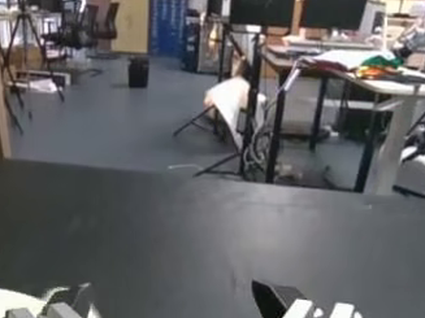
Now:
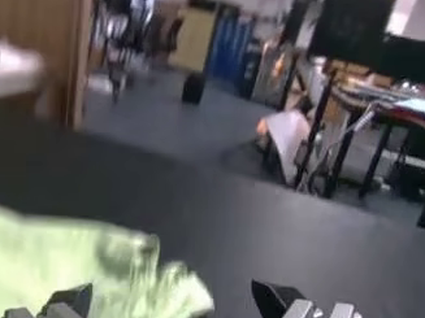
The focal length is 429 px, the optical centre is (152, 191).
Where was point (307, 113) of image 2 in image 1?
[248, 77]
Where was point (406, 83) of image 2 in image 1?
[335, 32]
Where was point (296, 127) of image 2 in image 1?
[240, 93]
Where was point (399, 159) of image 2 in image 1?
[342, 104]
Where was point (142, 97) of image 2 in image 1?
[88, 90]
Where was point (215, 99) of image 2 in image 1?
[161, 78]
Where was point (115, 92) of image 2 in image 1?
[59, 90]
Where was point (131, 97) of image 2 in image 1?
[78, 92]
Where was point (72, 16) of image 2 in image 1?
out of view
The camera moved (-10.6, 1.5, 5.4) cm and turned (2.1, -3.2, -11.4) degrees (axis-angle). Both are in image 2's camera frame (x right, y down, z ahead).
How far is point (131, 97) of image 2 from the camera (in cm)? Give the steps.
Same point in image 1: (78, 92)
Lens distortion: small
Corrected for the turn = (78, 92) rotated by (-2.1, 3.2, 11.4) degrees = (122, 99)
Shift in x = 122 - 131 = -9 px, too small to triangulate
Depth ~ 479.1 cm
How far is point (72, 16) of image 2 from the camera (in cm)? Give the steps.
Same point in image 1: out of view, so can't triangulate
Depth ~ 144.6 cm
